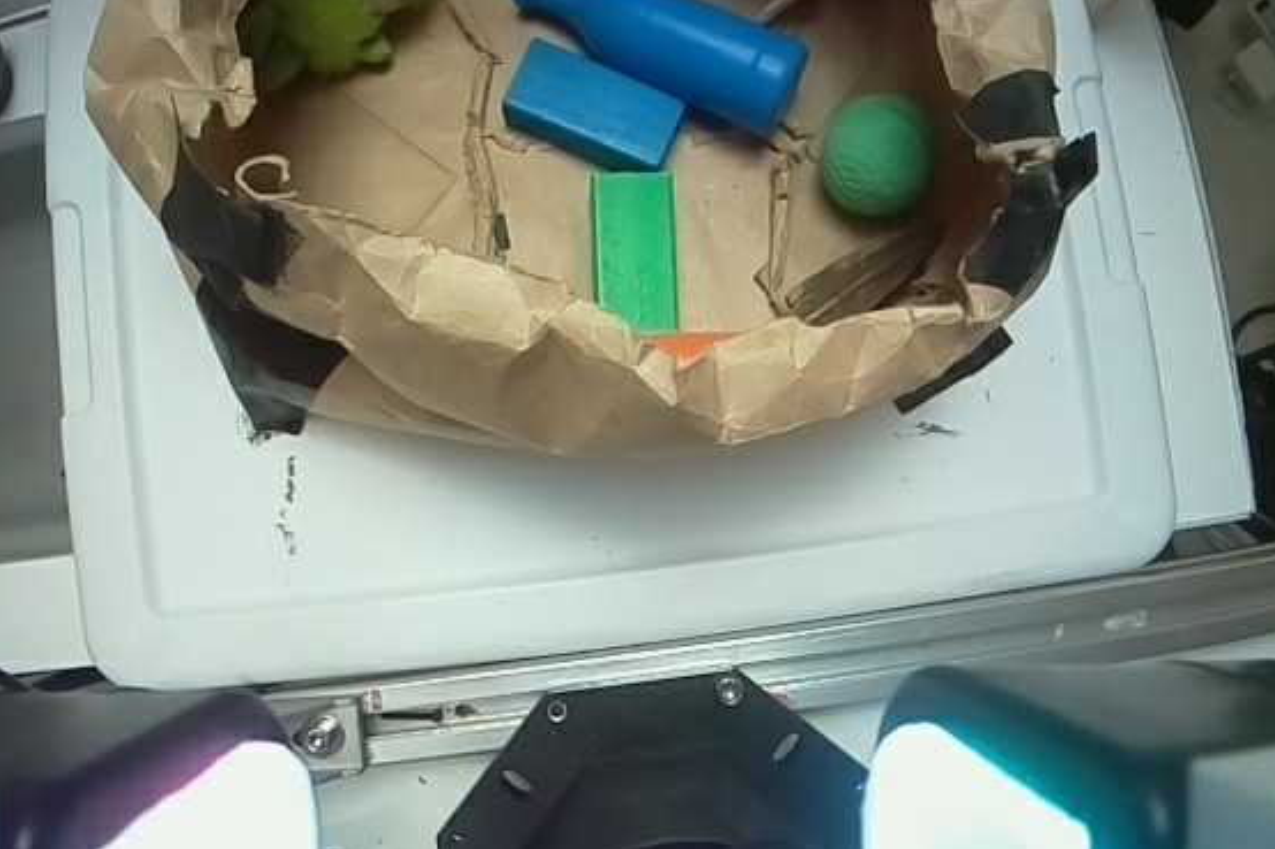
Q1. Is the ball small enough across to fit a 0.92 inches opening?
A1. No.

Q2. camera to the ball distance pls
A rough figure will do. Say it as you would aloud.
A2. Ten inches.

